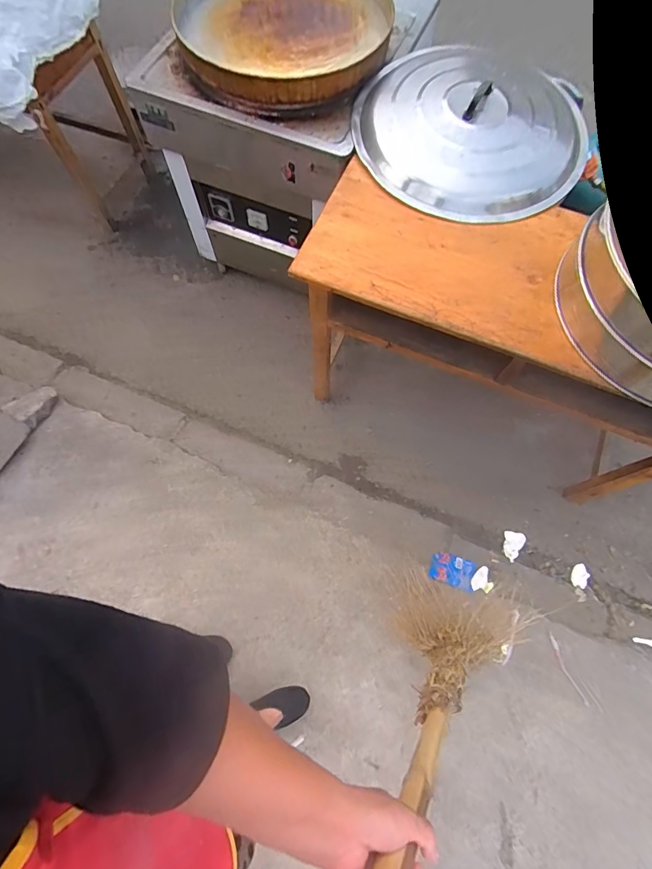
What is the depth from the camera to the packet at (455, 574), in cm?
127.5
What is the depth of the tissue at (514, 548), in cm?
132.6
